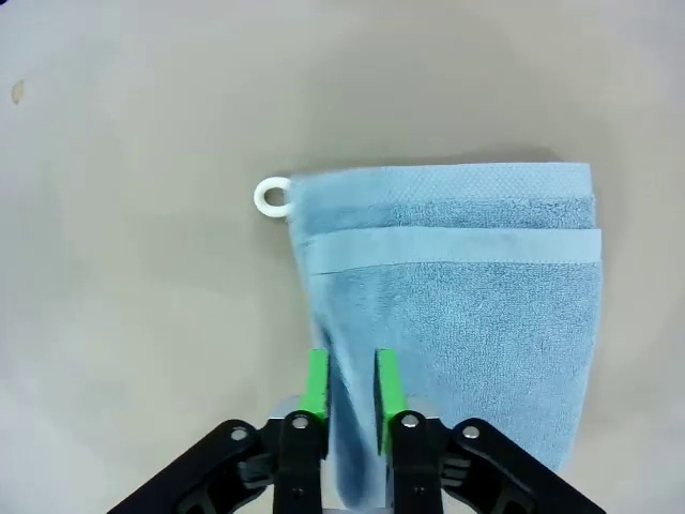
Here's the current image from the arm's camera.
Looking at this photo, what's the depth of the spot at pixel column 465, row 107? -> ~19.4 centimeters
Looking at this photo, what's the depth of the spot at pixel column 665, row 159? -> ~19.3 centimeters
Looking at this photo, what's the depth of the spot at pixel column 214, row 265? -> ~21.4 centimeters
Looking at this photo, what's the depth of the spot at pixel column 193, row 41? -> ~18.8 centimeters
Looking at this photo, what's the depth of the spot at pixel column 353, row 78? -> ~19.2 centimeters
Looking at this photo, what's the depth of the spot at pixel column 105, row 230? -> ~21.1 centimeters
